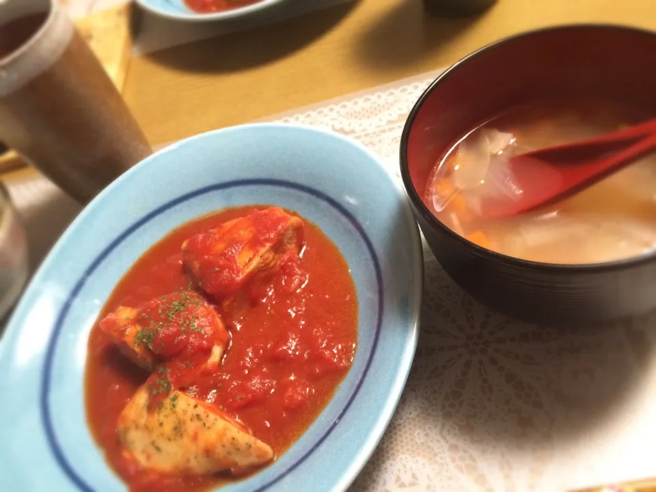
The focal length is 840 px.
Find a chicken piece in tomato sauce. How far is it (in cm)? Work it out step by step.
Location: (184, 436)
Edges: (119, 419), (272, 456)
Size in pixels = sqrt((272 - 119)^2 + (456 - 419)^2) = 157 px
Real size ≈ 7.0 cm
Depth = focal length * real size / size in pixels = 840 * 7.0 / 157 = 37.5 cm
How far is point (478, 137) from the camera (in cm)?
41.4
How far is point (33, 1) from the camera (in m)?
0.47
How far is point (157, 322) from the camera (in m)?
0.41
